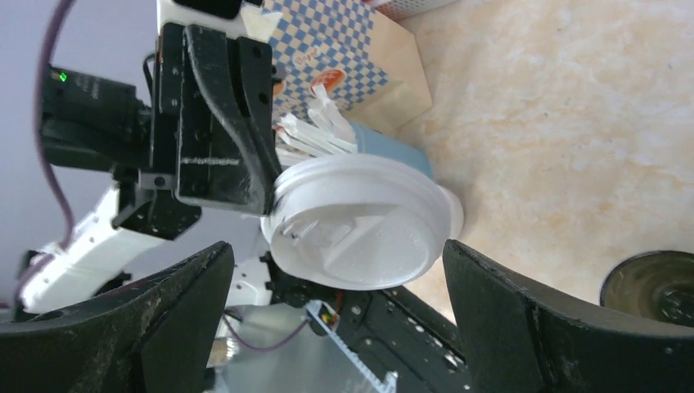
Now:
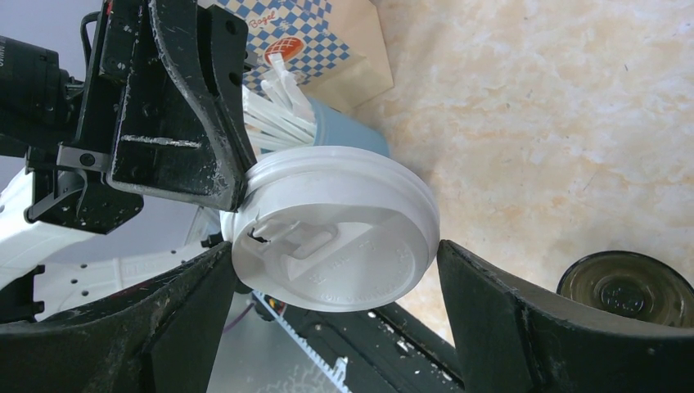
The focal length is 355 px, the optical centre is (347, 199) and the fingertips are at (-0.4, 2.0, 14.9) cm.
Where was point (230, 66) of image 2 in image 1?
[258, 87]
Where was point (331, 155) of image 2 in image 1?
[343, 161]
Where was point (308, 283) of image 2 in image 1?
[339, 268]
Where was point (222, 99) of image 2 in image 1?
[253, 120]
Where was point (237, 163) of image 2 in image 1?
[266, 176]
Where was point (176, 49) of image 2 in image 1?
[213, 83]
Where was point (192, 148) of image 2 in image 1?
[233, 166]
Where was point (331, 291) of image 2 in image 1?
[359, 273]
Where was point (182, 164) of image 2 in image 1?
[227, 178]
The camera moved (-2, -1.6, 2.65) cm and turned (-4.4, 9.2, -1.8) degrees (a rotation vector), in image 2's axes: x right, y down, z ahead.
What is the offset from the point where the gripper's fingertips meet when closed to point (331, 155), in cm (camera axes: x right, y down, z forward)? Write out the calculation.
Match in image 1: (343, 161)
Lens distortion: small
Corrected for the turn = (343, 161) rotated by (4.4, -9.2, 1.8) degrees = (287, 131)
Parallax in x = 287 − 331 = -44 px
Pixels from centre = 287 − 347 = -60 px
Depth = (focal length × move right − pixels from centre × move ahead) ÷ parallax = (355 × (-2) − (-60) × 2.65) ÷ (-44) = (-710 − (-159)) ÷ (-44) = -551 ÷ (-44) = 12.5 cm
Right of the camera = (x − centre x) × depth ÷ focal length = (331 − 347) × 12.5 ÷ 355 = -0.6 cm
Down from the camera = (y − centre y) × depth ÷ focal length = (155 − 199) × 12.5 ÷ 355 = -1.5 cm
From the fingertips = (right, down, depth) − fingertips = (-0.6, -1.5, 12.5) − (-0.4, 2.0, 14.9) = (-0.2, -3.5, -2.4) cm
Would closing now pinch that exact spot? no
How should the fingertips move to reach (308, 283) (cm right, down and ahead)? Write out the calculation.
Match in image 1: (339, 268)
Lens distortion: small
Corrected for the turn = (339, 268) rotated by (4.4, -9.2, 1.8) degrees = (280, 240)
Parallax in y = 240 − 283 = -43 px
Pixels from centre = 240 − 199 = 41 px
Depth = (focal length × move down − pixels from centre × move ahead) ÷ parallax = (355 × (-1.6) − 41 × 2.65) ÷ (-43) = (-568 − 108.65) ÷ (-43) = -676.65 ÷ (-43) = 15.7 cm
Right of the camera = (x − centre x) × depth ÷ focal length = (308 − 347) × 15.7 ÷ 355 = -1.7 cm
Down from the camera = (y − centre y) × depth ÷ focal length = (283 − 199) × 15.7 ÷ 355 = 3.7 cm
From the fingertips = (right, down, depth) − fingertips = (-1.7, 3.7, 15.7) − (-0.4, 2.0, 14.9) = (-1.3, 1.7, 0.8) cm
Would closing now pinch that exact spot? maybe
